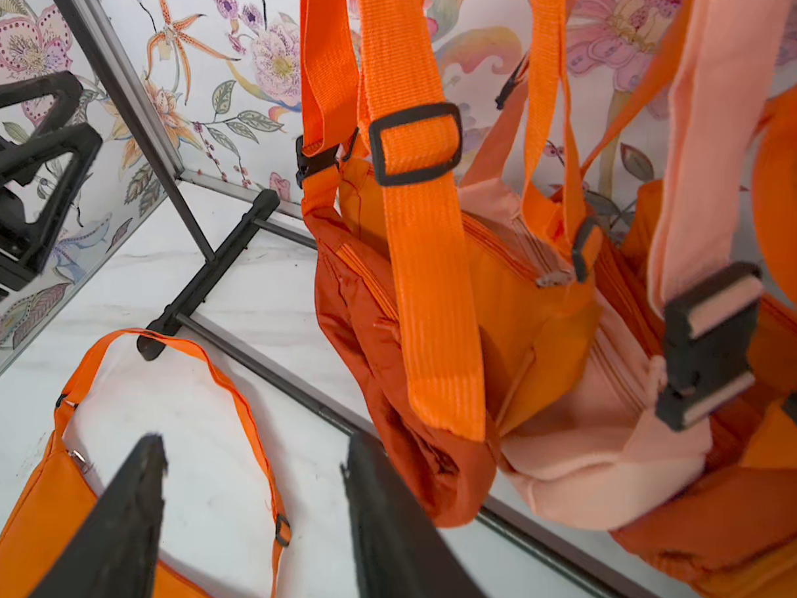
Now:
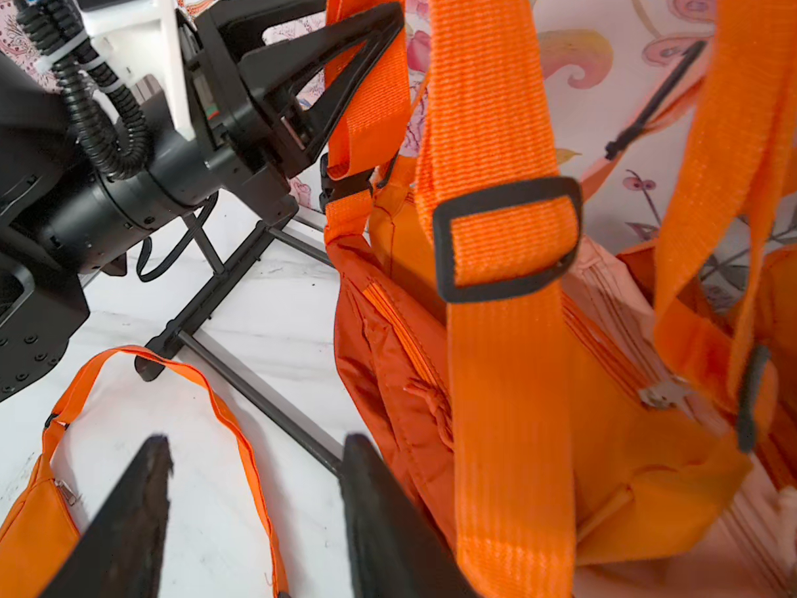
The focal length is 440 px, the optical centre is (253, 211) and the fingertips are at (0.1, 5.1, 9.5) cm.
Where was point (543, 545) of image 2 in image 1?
[463, 369]
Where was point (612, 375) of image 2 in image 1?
[520, 276]
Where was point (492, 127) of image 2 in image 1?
[401, 72]
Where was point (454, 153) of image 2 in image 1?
[379, 88]
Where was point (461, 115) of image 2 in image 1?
[381, 64]
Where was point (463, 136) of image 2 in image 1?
[383, 78]
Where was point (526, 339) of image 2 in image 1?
[435, 214]
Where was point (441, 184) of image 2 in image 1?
[373, 109]
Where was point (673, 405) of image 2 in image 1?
[557, 283]
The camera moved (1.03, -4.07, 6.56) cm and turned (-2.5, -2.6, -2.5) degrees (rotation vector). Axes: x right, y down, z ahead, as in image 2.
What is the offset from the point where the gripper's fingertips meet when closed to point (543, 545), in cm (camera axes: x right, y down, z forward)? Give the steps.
In image 1: (463, 369)
Lens distortion: small
Without the rotation = (463, 369) rotated by (2.5, 2.6, 2.5) degrees = (478, 360)
Parallax in y = 360 - 545 = -185 px
Pixels from centre = 360 - 211 = 149 px
Depth = (focal length * move down - pixels from centre * move ahead) / parallax = (440 * (-4.07) - 149 * 6.56) / (-185) = (-1790.8 - 977.44) / (-185) = -2768.24 / (-185) = 15.0 cm
Right of the camera: about 9.9 cm
Down from the camera: about 10.7 cm
Offset = (right, down, depth) - fingertips = (9.9, 10.7, 15.0) - (0.1, 5.1, 9.5) = (9.8, 5.6, 5.5) cm
Between the fingers? no
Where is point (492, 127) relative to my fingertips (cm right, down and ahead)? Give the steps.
In image 1: (401, 72)
Lens distortion: small, but non-square pixels can throw off triangulation
Depth: about 11.7 cm
Right of the camera = (x - centre x) * depth / focal length = (492 - 253) * 11.7 / 440 = 6.4 cm
Down from the camera = (y - centre y) * depth / focal length = (127 - 211) * 11.7 / 440 = -2.2 cm
Offset = (right, down, depth) - fingertips = (6.4, -2.2, 11.7) - (0.1, 5.1, 9.5) = (6.3, -7.3, 2.2) cm
Between the fingers? no
